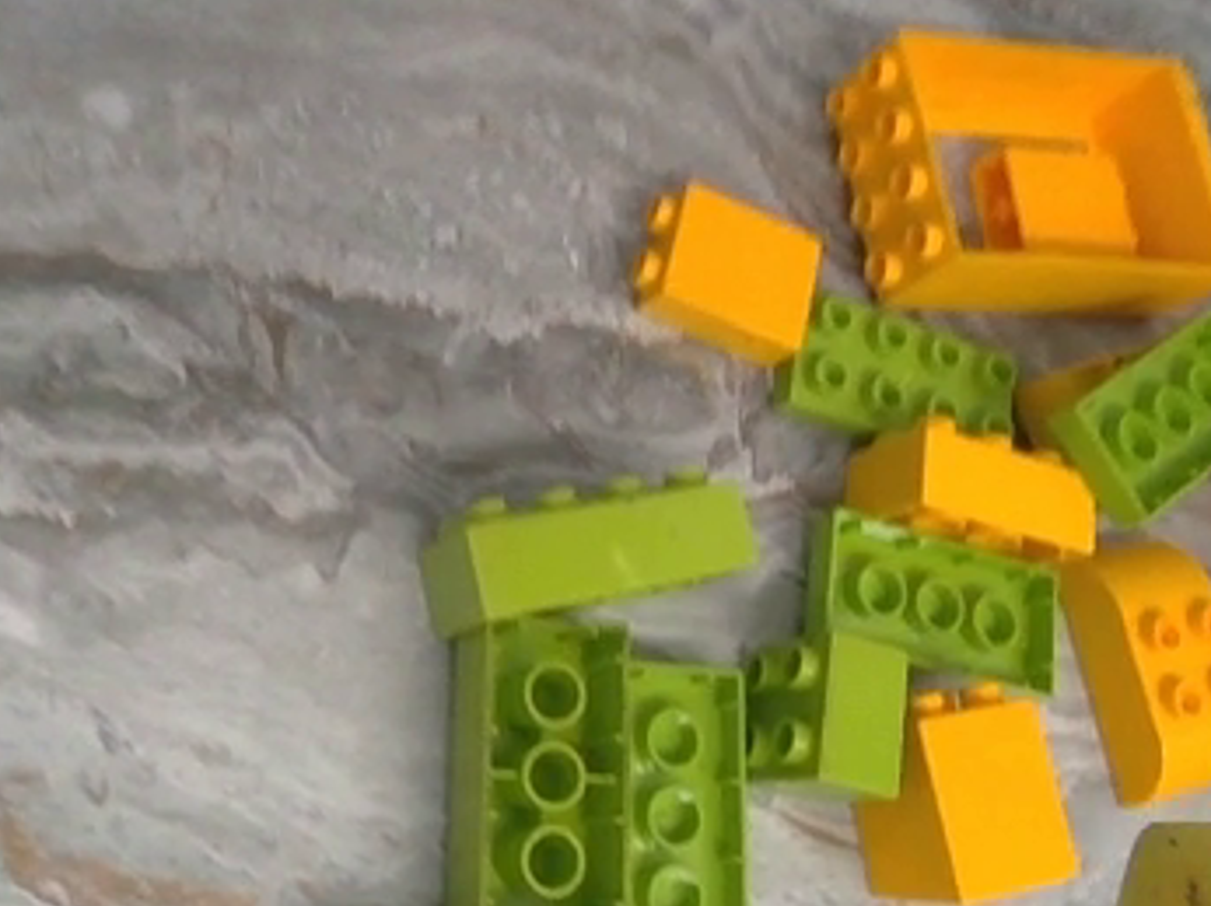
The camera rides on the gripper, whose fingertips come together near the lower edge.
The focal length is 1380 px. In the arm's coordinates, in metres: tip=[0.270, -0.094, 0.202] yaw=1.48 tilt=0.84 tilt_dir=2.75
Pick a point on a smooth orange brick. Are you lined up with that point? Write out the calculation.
Smooth orange brick: at (726, 274)
Going straight down, the gripper lands at: (133, 881)
Error right in the picture ≈ 0.129 m
Error up in the picture ≈ 0.136 m
Picture right, in the arm's axes = (cos(yaw), sin(yaw)) = (cos(1.48), sin(1.48)) = (0.091, 0.996)
Picture up, in the arm's axes = (-sin(yaw), cos(yaw)) = (-0.996, 0.091)
Move = error right × picture right + error up × picture up = 0.129 × (0.091, 0.996) + 0.136 × (-0.996, 0.091) = (-0.124, 0.141) m
Target = tip + move = (0.270, -0.094) + (-0.124, 0.141) = (0.146, 0.047) m
Length of the move = √((-0.124)² + 0.141²) = 0.188 m
Lined up (within 0.02 m)? 0.188 ≥ 0.02, so no
